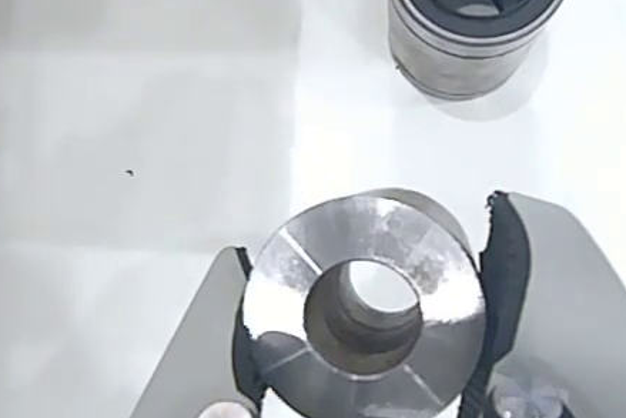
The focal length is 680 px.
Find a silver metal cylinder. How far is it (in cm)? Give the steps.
Position in the image: (361, 363)
Endpoints: (253, 345), (478, 284)
Apparent size = sqrt((478 - 253)**2 + (345 - 284)**2) = 233 px
True size ~ 3.6 cm
Depth = focal length * true size / apparent size = 680 * 3.6 / 233 = 10.5 cm
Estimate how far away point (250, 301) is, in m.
0.11
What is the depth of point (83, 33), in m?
0.26
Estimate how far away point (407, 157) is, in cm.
25.4
